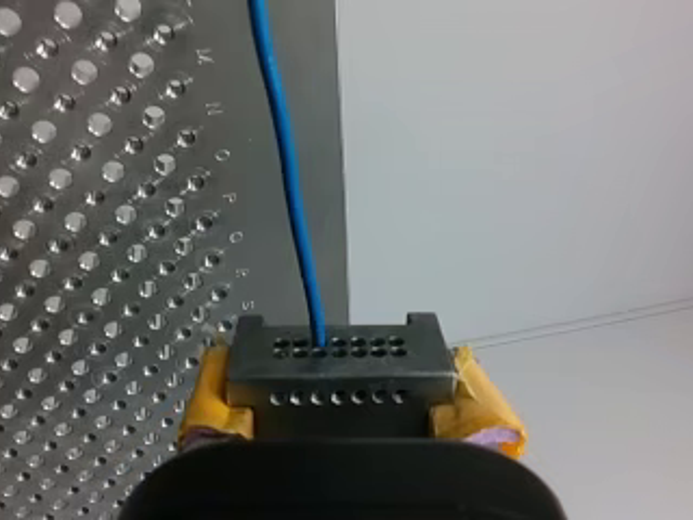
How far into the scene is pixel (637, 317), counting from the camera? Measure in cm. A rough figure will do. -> Close to 139 centimeters.
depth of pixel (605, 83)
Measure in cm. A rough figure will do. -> The camera is 104 centimeters from pixel (605, 83).
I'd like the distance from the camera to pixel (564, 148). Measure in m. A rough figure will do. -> Its depth is about 1.09 meters.
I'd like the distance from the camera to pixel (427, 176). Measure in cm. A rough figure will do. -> Maybe 105 centimeters.
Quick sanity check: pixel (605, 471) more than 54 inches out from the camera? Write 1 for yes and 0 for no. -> 0
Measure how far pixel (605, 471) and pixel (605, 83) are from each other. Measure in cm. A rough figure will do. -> Estimated: 63 centimeters.
